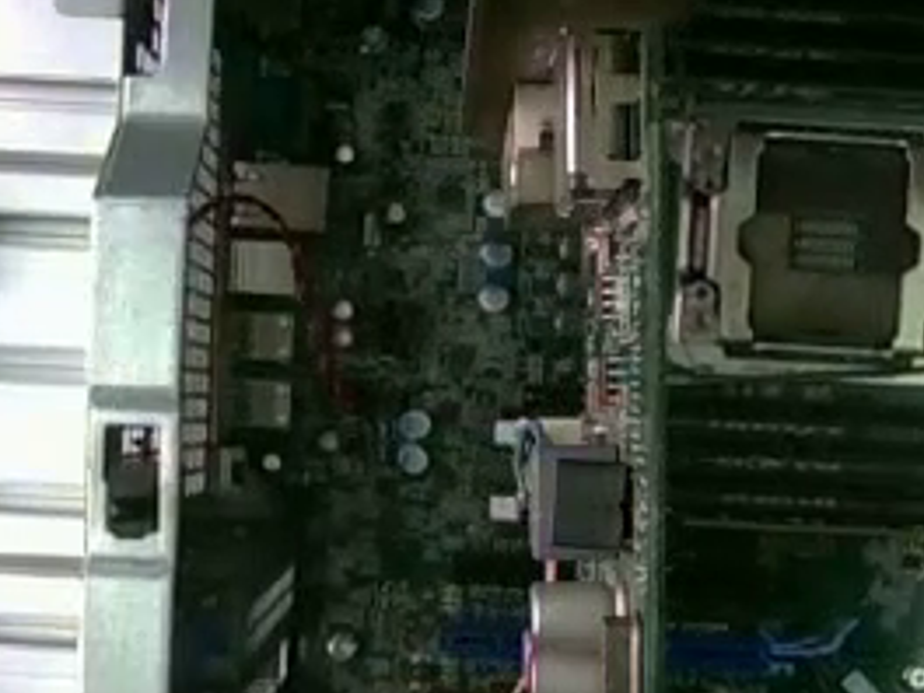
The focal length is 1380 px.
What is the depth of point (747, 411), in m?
0.39
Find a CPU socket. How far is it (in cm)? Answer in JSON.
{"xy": [831, 225], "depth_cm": 38.3}
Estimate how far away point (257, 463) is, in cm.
38.2
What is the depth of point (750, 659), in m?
0.39
